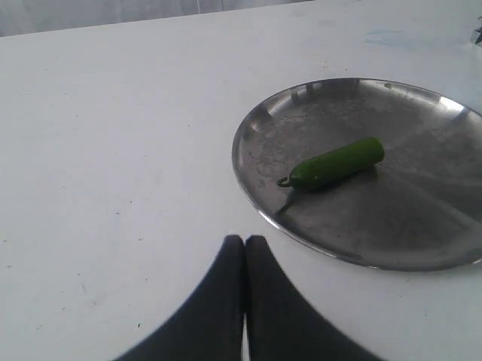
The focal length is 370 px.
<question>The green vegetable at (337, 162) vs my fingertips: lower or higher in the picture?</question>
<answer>higher</answer>
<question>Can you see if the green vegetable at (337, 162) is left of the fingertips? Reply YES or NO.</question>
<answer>NO</answer>
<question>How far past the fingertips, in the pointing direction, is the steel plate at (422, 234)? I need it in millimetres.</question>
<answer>139</answer>
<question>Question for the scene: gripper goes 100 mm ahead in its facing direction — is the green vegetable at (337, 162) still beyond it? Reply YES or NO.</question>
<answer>YES</answer>
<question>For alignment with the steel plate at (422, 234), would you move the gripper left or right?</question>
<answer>right</answer>
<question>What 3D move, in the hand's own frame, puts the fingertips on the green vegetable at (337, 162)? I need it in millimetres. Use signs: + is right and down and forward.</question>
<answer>79, 35, 188</answer>
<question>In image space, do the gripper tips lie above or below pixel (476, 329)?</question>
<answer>above</answer>
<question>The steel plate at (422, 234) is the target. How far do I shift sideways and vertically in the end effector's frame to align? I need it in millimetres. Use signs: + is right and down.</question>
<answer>132, 73</answer>
